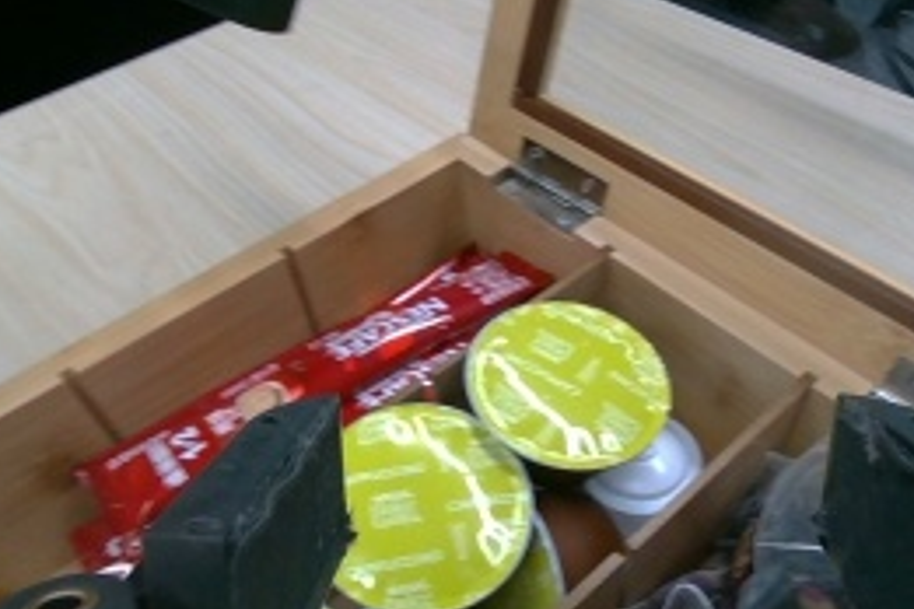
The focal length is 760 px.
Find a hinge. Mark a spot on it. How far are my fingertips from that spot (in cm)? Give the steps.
Where the fingertips would meet: at (577, 435), depth ≈ 11.2 cm
Hinge: at (548, 183), depth ≈ 24.8 cm
Forward = object depth - fingertip depth = 24.8 - 11.2 = 13.6 cm
Right of the fingertips ≈ 0.1 cm
Down from the fingertips ≈ -7.4 cm
Distance = √(forward² + right² + down²) = √(13.6² + 0.1² + (-7.4)²) = 15.5 cm
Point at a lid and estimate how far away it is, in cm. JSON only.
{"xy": [432, 474], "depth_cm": 18.4}
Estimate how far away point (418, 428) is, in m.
0.190
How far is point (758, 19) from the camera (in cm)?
164.5
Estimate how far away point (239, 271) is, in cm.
22.8
